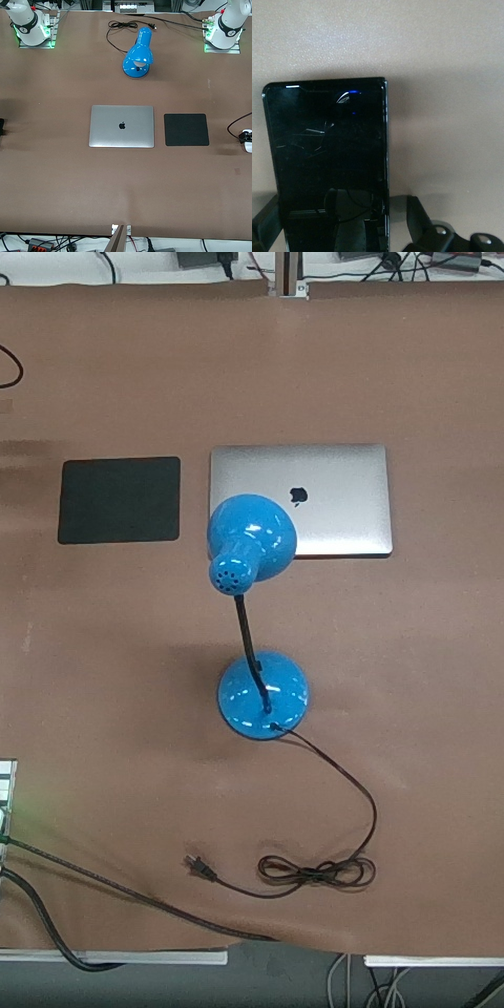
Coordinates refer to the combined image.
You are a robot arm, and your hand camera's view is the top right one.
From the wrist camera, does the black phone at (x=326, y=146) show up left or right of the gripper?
Left.
